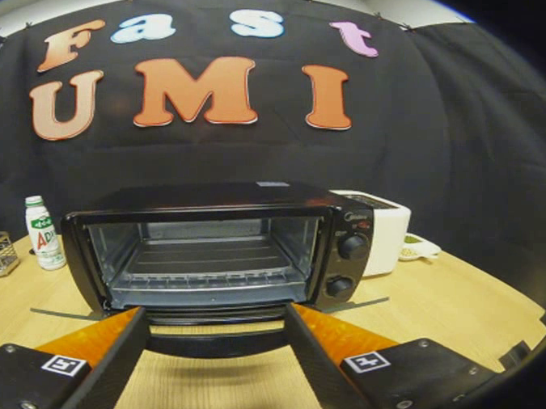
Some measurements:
Determine whether the point at (192, 35) is located at a distance greater than 40 cm from the camera. Reply YES or NO.
YES
Measure how far the toaster oven at (218, 247) and the point at (46, 154) are from each other.
72.5 cm
Where along the depth axis is the toaster oven at (218, 247), counting from the camera?
46.6 cm
